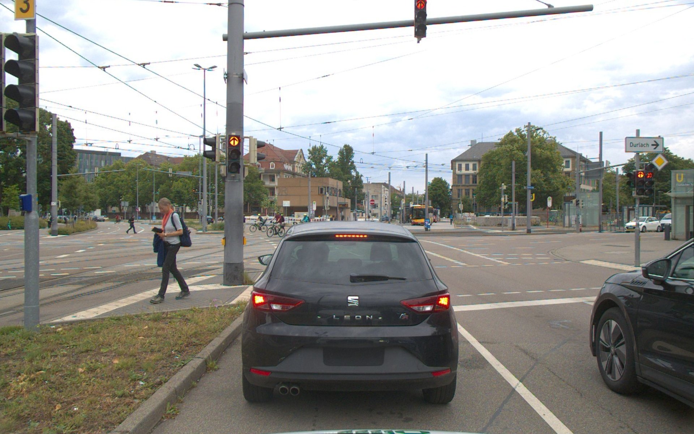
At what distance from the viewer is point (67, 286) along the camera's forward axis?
43.4 feet

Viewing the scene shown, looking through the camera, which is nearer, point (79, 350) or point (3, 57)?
point (79, 350)

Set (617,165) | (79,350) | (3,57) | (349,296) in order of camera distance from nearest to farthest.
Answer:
(349,296)
(79,350)
(3,57)
(617,165)

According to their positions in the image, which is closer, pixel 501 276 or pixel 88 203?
pixel 501 276

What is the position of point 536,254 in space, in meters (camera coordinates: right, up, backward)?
(8.14, -1.72, -25.77)

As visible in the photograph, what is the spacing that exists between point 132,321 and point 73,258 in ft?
55.8

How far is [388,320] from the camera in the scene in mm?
4202

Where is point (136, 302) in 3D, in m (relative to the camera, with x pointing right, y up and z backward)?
(-3.86, -1.52, -10.43)

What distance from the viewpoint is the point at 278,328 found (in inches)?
165

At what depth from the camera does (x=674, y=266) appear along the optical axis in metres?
4.51

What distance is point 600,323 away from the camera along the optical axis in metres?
5.75

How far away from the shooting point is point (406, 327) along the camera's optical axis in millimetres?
4178

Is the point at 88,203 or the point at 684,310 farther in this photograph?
the point at 88,203

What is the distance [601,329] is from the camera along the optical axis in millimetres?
5683

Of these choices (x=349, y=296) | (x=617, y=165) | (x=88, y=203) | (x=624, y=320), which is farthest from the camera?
(x=88, y=203)

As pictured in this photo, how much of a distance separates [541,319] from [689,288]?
4951mm

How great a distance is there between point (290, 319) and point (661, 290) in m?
2.94

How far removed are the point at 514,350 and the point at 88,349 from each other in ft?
15.5

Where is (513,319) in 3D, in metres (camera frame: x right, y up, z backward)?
(2.44, -1.54, -8.87)

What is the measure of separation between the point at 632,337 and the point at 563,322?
12.7ft

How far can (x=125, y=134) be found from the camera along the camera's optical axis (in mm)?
28442

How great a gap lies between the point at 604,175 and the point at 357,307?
53.2 metres

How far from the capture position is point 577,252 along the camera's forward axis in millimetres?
26212
